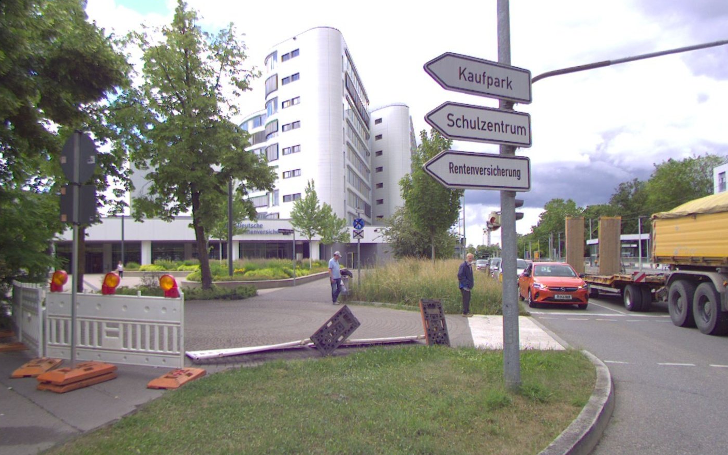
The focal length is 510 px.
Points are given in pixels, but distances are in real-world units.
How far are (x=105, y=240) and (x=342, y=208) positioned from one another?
30379 mm

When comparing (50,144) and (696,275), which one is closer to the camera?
(696,275)

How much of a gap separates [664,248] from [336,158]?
57.9m

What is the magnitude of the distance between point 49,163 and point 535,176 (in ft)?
51.5

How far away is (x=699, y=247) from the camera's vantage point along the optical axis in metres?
12.0

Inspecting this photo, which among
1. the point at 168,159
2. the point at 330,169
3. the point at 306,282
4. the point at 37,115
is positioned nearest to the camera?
the point at 37,115

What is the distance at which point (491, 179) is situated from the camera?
5.39m

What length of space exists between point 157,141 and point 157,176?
1783mm

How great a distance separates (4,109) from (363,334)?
7186 millimetres

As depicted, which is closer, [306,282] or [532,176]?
[532,176]

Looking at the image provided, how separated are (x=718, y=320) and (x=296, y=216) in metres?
29.7

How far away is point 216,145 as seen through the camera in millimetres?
19584

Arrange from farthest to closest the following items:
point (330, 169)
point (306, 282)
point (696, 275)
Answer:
point (330, 169), point (306, 282), point (696, 275)

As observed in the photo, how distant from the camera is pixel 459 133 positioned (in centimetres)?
518

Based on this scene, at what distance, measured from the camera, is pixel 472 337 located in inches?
393

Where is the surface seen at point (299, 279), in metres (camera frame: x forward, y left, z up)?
(28.91, 3.68, -2.84)

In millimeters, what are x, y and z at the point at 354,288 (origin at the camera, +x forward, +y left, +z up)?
(18459, 352, -2091)

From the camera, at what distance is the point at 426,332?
9.02 meters

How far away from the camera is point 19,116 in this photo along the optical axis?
8733 mm

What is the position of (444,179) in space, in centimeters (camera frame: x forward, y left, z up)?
(513, -77, 44)

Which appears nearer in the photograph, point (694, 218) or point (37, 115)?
point (37, 115)

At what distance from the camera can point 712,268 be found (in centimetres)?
1157

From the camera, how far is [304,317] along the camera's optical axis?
13.3 m
